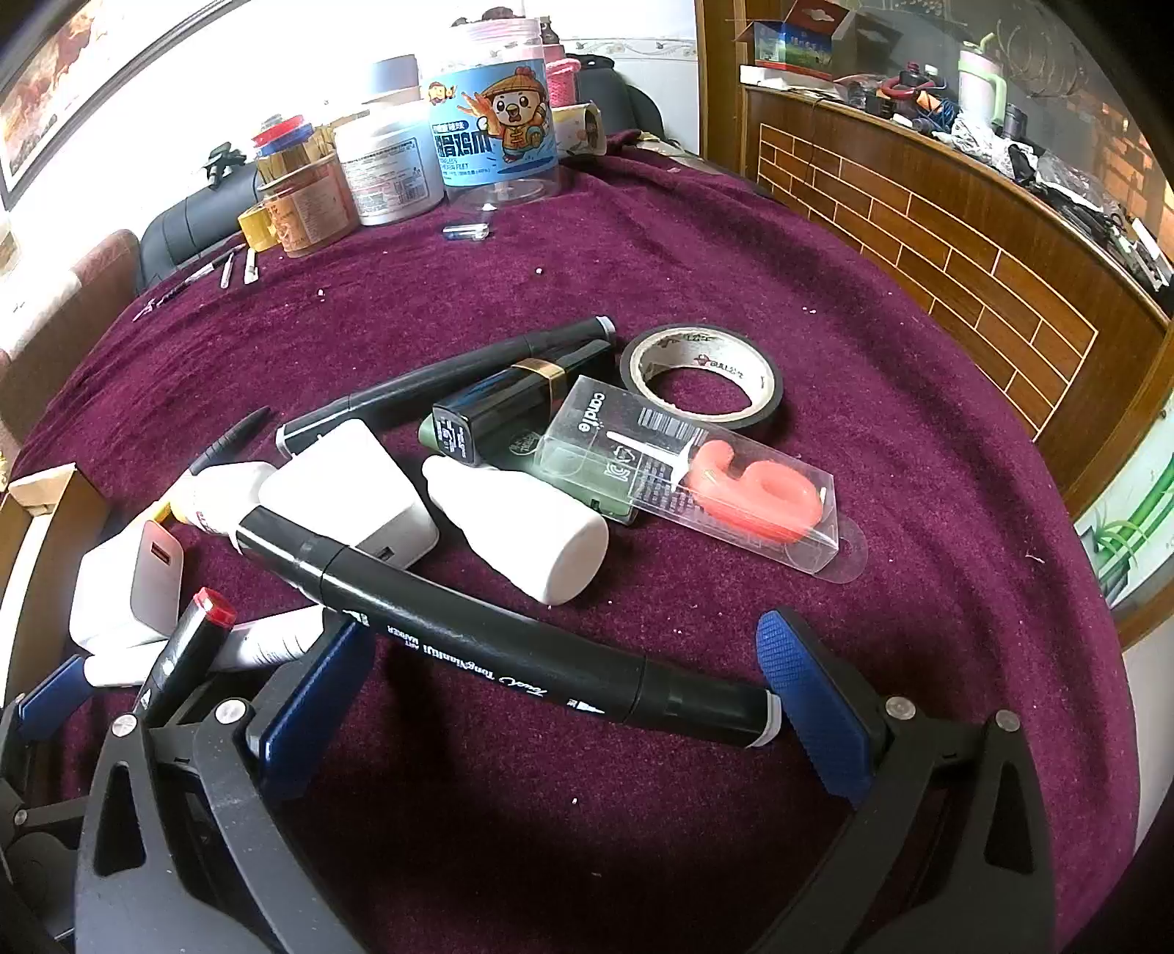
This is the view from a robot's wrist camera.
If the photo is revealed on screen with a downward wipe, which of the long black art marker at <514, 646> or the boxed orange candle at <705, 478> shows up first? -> The boxed orange candle
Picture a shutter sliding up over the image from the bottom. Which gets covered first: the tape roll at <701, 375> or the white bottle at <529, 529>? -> The white bottle
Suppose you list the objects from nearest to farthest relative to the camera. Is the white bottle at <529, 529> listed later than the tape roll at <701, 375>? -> No
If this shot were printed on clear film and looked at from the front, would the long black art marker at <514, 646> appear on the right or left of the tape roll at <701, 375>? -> Left
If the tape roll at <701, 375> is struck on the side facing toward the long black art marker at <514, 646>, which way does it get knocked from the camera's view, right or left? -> Right
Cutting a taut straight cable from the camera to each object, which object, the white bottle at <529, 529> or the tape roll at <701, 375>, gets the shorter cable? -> The white bottle
